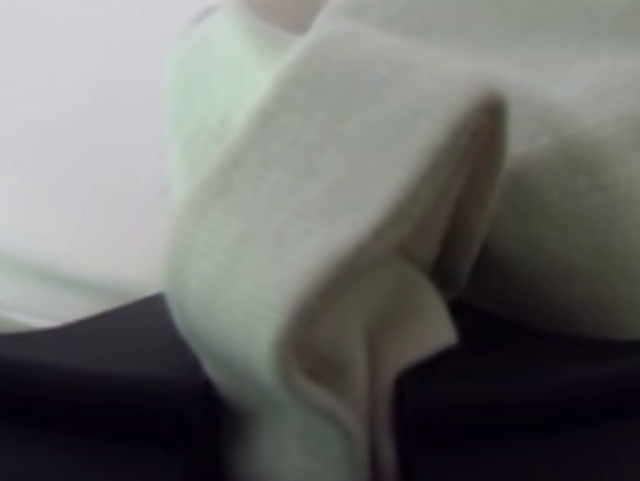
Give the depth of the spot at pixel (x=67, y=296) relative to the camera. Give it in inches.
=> 39.3 inches.
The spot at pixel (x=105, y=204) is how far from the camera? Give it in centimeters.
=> 58.4 centimeters.
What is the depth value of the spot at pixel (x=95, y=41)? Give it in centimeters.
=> 33.5 centimeters.
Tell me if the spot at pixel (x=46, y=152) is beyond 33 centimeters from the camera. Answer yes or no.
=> Yes.
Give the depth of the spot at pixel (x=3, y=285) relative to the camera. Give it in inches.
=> 39.0 inches.
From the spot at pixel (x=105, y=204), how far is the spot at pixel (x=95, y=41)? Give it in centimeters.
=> 28.4 centimeters.
